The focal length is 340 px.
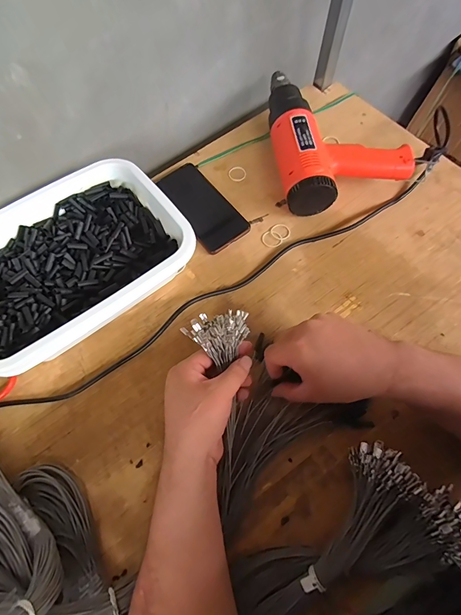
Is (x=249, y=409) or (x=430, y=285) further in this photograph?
(x=430, y=285)

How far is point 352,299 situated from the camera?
1.557 feet

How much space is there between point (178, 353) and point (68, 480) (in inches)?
7.60

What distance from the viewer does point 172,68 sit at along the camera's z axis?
1.703ft

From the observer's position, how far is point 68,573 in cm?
33.7

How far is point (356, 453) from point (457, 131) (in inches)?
45.91

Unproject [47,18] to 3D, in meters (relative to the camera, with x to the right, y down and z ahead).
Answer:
(-0.211, -0.332, 0.382)

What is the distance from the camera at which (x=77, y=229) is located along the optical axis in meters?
0.46

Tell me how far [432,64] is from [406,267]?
984 millimetres

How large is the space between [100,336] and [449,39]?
1.33 metres

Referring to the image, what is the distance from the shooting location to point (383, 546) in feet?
1.15

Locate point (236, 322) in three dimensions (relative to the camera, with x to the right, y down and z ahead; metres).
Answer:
(0.006, 0.016, 0.372)

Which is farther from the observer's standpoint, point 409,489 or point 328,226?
point 328,226

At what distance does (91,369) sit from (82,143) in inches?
13.47

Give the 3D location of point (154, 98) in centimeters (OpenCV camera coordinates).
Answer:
(-12.1, -33.4, 53.7)

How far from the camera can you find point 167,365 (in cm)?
44.3

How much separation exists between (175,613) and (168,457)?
0.377ft

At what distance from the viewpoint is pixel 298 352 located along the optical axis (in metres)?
0.34

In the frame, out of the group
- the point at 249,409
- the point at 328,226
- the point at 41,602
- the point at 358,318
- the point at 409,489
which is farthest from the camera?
the point at 328,226

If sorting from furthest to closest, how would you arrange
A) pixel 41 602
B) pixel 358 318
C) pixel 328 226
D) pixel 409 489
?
pixel 328 226, pixel 358 318, pixel 409 489, pixel 41 602

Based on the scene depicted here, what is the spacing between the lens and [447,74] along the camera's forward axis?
1036mm

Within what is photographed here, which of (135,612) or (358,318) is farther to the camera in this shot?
(358,318)

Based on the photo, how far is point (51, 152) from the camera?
1.612ft
